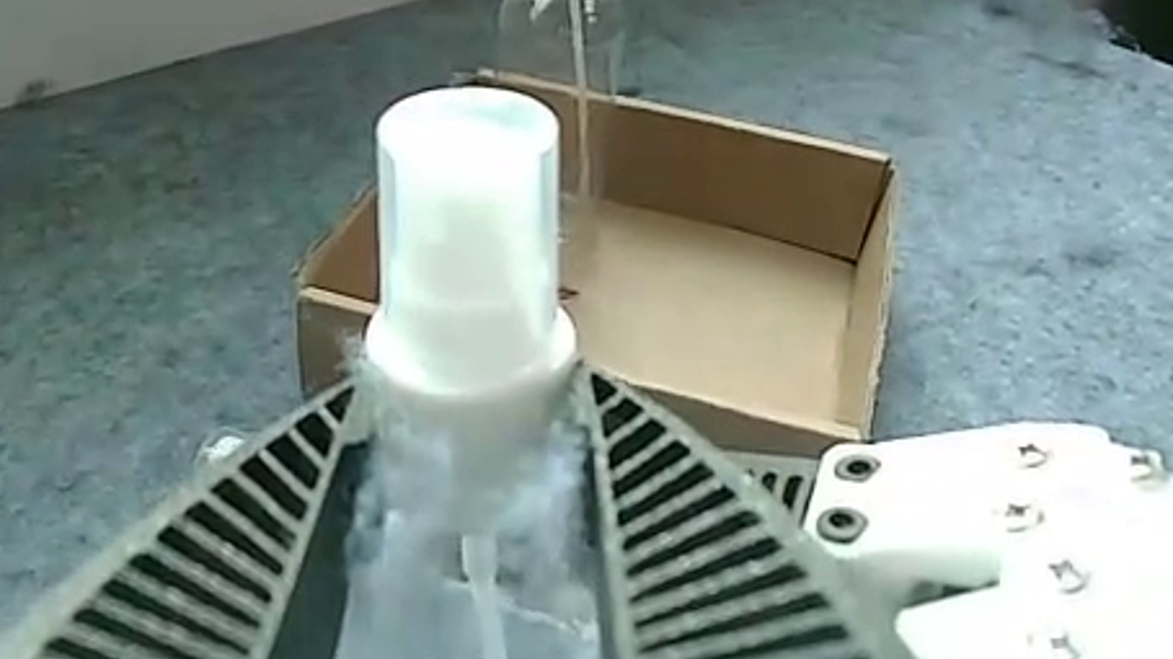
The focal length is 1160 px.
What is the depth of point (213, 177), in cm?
44.7
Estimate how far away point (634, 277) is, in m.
0.40
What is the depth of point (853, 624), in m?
0.09
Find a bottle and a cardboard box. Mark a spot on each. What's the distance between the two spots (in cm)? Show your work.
Bottle: at (561, 27), depth ~ 37.1 cm
Cardboard box: at (735, 298), depth ~ 39.6 cm
Gap across the image ~ 10.7 cm
Depth gap = 39.6 - 37.1 = 2.5 cm
Total distance = sqrt(gap across the image**2 + depth gap**2) = sqrt(10.7**2 + 2.5**2) = 11.0 cm
